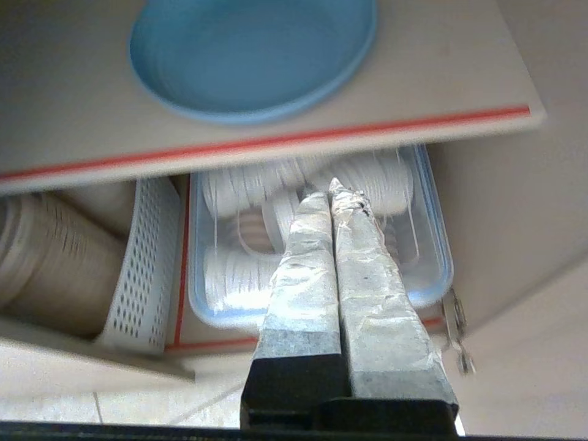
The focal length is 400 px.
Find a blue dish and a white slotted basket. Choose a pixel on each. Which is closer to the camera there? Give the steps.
Blue dish: at (240, 60), depth ≈ 33.5 cm
White slotted basket: at (134, 329), depth ≈ 54.4 cm
Compare the depths: 33.5 < 54.4
Closer: blue dish
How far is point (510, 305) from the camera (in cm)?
35.9
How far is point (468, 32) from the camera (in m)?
0.315
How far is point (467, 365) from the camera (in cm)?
50.5
